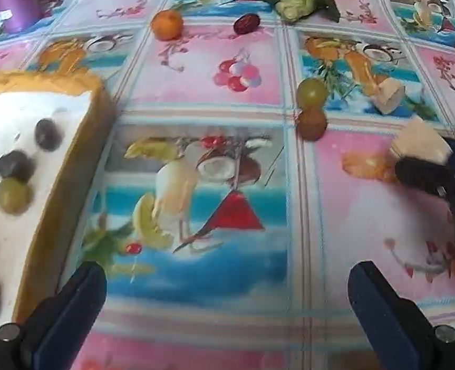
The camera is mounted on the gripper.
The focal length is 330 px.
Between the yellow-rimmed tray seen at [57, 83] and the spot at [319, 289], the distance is 231 millimetres.
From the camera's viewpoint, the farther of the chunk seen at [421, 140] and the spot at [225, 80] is the spot at [225, 80].
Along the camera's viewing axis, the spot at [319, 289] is 166 millimetres out.
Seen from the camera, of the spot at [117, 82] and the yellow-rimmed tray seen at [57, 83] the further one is the spot at [117, 82].
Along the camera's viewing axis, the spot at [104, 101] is 210 millimetres out.
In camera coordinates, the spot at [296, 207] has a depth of 194 millimetres.
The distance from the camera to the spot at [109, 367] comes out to 142 millimetres.
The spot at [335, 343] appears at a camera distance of 149 millimetres.
